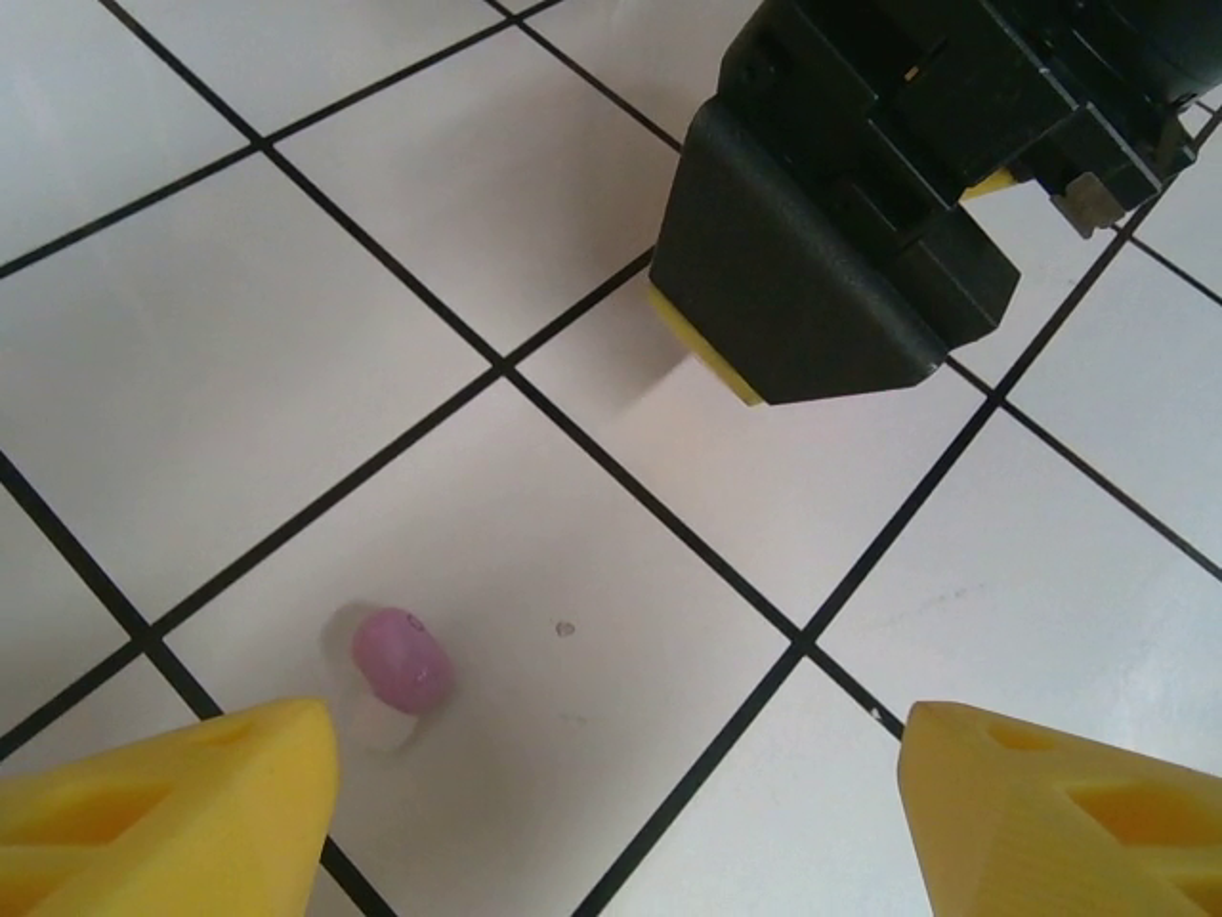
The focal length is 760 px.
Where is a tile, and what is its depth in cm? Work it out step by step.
Pixel: (493, 530)
Endpoints: (352, 496), (635, 829)
Apparent size = √((635 - 352)² + (829 - 496)²) = 437 px
Physical size ≈ 9.5 cm
Distance from the camera = focal length × physical size / apparent size = 760 × 9.5 / 437 = 16.5 cm
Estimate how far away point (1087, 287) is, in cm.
24.5
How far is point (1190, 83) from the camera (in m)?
0.12
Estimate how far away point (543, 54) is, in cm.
25.1
